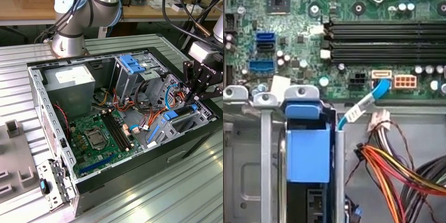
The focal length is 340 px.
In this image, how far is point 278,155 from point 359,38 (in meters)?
0.171

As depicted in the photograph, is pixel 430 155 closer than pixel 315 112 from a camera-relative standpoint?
No

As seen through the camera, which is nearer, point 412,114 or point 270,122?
point 270,122

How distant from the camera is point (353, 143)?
12.73 inches

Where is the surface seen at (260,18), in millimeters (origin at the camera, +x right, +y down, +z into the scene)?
(-68, -84, 318)

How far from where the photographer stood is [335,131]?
18.3 cm

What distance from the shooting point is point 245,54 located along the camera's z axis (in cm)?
31.5

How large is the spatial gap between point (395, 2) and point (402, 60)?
0.177 ft

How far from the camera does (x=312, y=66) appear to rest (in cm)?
31.7

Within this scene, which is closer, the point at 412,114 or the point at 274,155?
the point at 274,155

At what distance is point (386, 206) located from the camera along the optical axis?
1.051ft

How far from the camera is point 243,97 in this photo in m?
0.170

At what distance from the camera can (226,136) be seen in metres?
0.320

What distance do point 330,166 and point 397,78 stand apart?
15.6 cm

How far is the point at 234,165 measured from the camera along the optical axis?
31.8 cm

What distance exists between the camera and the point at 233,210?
313 mm

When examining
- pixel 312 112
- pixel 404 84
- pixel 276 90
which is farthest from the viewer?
pixel 404 84

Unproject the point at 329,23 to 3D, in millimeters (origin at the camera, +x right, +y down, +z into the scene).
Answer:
(-5, -75, 307)

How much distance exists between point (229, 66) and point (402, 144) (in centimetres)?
17.4

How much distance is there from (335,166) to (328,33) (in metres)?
0.159

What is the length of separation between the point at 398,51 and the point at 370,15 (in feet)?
0.137

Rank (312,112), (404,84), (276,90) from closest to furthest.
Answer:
(312,112) < (276,90) < (404,84)

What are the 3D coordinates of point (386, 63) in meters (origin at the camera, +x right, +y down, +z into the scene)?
(0.045, -0.042, 0.316)
